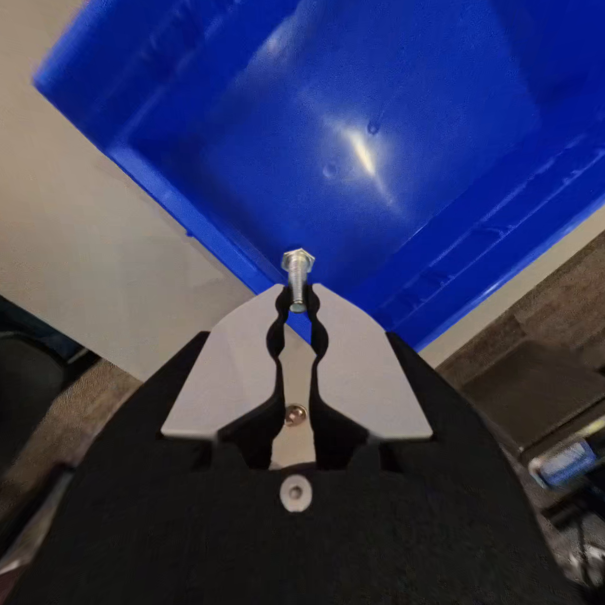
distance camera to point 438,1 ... 19 centimetres
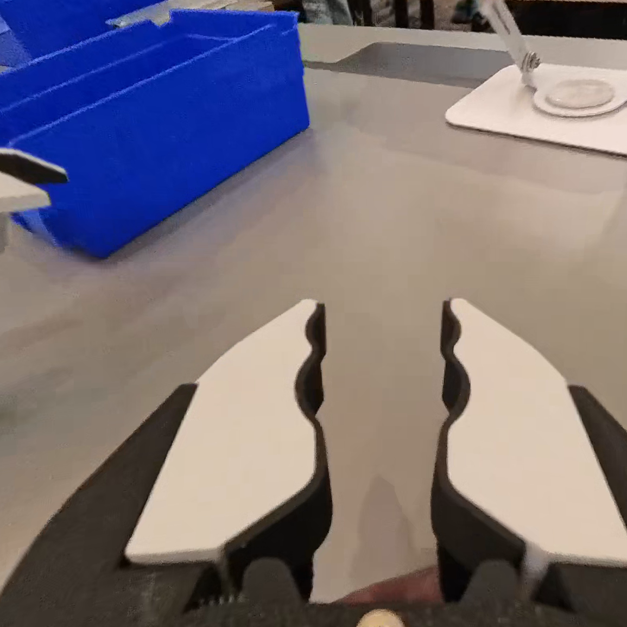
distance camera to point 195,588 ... 6 centimetres
